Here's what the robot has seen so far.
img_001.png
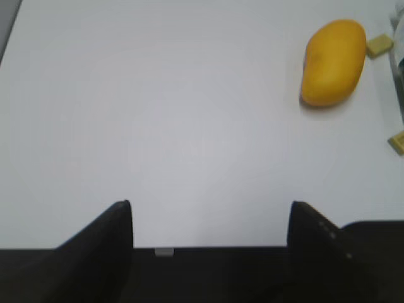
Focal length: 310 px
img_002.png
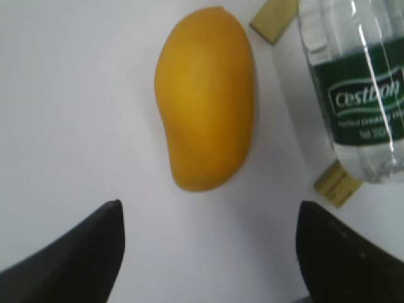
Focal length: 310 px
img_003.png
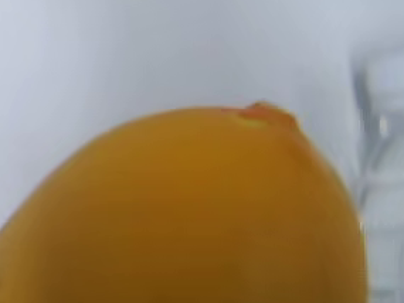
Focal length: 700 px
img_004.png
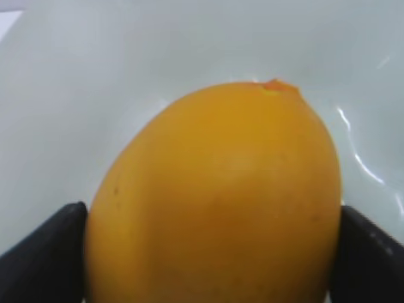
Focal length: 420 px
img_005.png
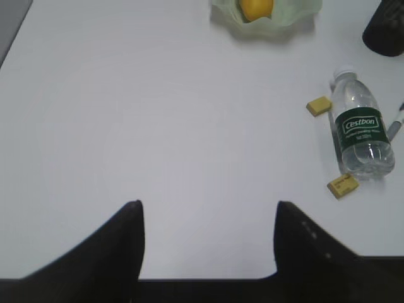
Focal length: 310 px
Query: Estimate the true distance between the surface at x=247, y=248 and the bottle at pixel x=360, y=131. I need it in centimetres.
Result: around 20.3 cm
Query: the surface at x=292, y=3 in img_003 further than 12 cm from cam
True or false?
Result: true
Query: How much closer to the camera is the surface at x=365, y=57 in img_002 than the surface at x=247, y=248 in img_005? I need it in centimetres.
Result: 19.2 cm
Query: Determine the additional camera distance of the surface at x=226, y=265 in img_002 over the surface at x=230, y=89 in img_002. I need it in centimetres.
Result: around 7.7 cm
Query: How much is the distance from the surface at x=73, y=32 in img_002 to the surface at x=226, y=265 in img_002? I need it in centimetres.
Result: around 21.5 cm
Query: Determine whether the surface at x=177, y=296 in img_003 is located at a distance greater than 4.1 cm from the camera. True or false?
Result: true
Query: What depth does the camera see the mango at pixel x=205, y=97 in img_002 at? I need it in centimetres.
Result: around 17.7 cm
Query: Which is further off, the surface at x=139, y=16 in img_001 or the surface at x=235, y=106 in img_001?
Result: the surface at x=139, y=16 in img_001
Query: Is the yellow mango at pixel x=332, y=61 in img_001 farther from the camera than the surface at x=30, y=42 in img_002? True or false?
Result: true
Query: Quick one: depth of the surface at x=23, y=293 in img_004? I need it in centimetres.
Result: around 8.1 cm
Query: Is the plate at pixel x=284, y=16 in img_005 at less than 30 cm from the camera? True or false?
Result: false
